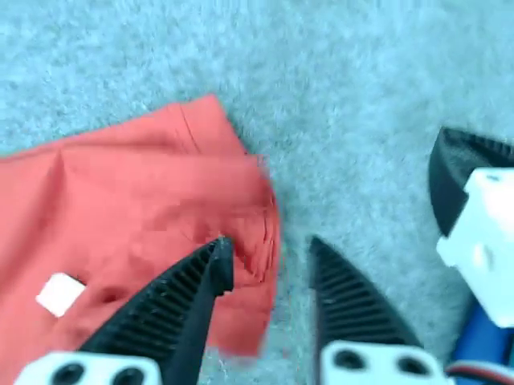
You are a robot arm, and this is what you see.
What's the grasp width for the white tag at 60,293, in inches?
-> 0.7 inches
Estimate the distance that separates the white tag at 60,293 and the red shirt at 121,208.
(A) 2.1 inches
(B) 1.3 inches
-> A
